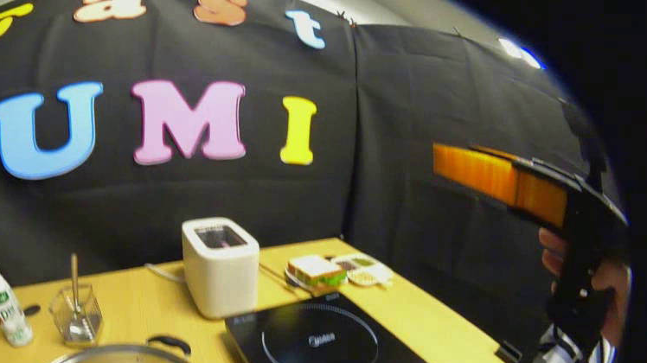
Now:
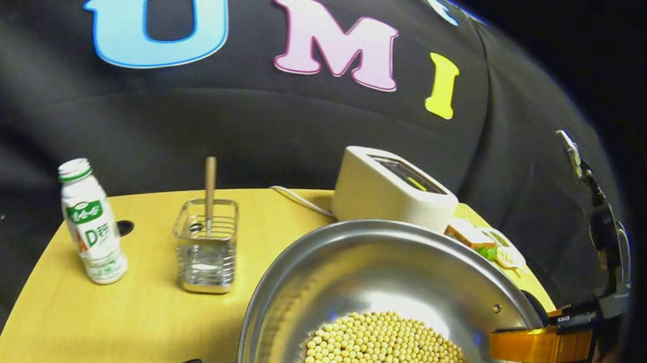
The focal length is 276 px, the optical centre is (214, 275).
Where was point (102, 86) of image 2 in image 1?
[12, 193]
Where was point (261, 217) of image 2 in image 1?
[130, 292]
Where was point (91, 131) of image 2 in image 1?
[7, 232]
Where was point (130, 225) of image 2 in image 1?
[38, 306]
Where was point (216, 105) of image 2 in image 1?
[94, 204]
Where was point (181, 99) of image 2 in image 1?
[67, 203]
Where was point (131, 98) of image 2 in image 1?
[32, 205]
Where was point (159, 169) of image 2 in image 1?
[60, 259]
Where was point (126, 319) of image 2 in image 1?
out of view
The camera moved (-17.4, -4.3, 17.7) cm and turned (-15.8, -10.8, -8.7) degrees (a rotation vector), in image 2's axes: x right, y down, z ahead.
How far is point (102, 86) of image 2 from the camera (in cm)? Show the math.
Same point in image 1: (12, 193)
Lens distortion: too large to triangulate
Estimated depth ~ 43.2 cm
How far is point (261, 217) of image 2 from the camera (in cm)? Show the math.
Same point in image 1: (130, 292)
Lens distortion: too large to triangulate
Estimated depth ~ 52.7 cm
